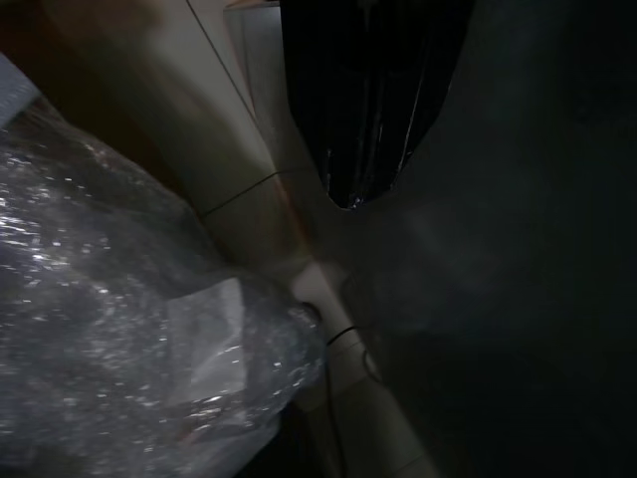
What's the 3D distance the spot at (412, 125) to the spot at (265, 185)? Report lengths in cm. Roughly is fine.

76 centimetres.

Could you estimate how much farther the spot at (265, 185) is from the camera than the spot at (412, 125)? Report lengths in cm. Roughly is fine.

74 centimetres.

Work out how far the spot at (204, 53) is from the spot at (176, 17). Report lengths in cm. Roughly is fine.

7 centimetres.

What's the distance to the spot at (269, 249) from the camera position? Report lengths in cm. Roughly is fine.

88 centimetres.

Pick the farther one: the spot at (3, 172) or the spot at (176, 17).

The spot at (176, 17).

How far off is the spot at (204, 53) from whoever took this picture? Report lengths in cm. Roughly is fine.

68 centimetres.

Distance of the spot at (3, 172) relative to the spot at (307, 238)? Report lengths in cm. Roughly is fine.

64 centimetres.

